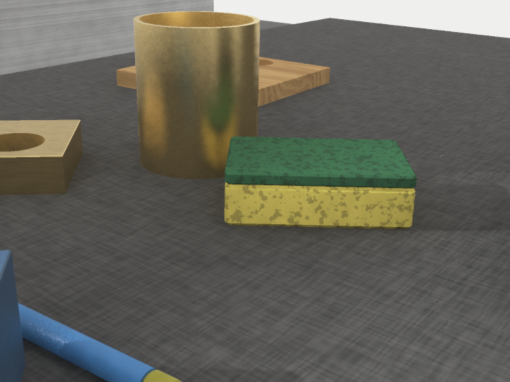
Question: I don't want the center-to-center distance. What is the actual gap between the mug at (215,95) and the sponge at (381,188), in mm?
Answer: 11

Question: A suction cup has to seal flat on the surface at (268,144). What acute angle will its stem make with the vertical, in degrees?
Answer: 0

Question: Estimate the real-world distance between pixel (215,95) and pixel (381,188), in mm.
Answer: 103

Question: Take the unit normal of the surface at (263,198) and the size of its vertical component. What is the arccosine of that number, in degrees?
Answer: 90

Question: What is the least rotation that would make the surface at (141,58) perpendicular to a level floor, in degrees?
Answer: 0

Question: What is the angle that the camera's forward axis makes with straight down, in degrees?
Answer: 68

